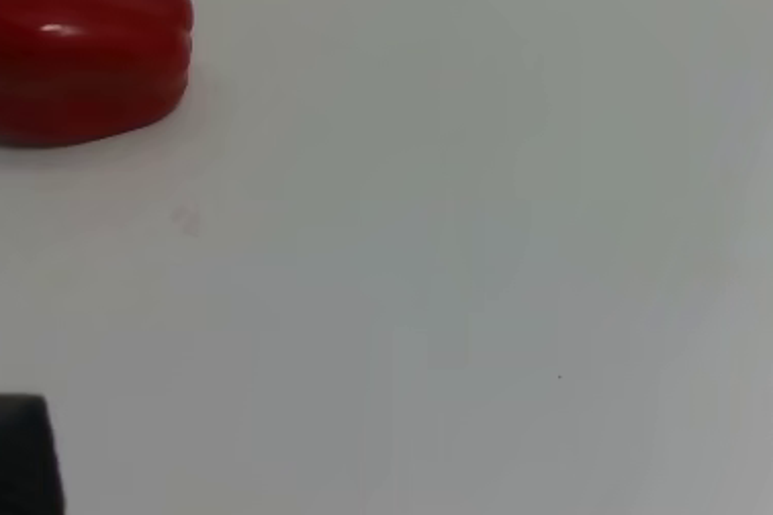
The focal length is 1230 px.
end effector lateral offset to the red pepper at 74,33 (cm; positive means right):
-17.8
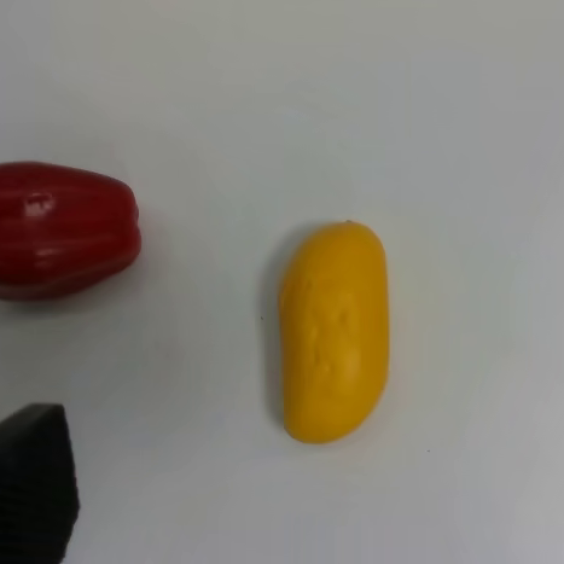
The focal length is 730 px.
end effector lateral offset to the red pepper at 56,228 (cm; count right as positive):
-15.2
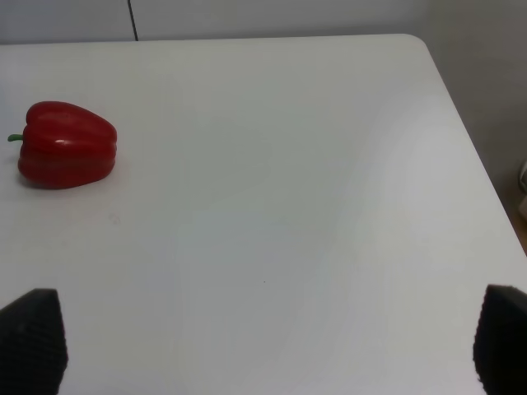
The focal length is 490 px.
end effector lateral offset to the red pepper at 68,148 (cm; use signs: + is right):
-17.8
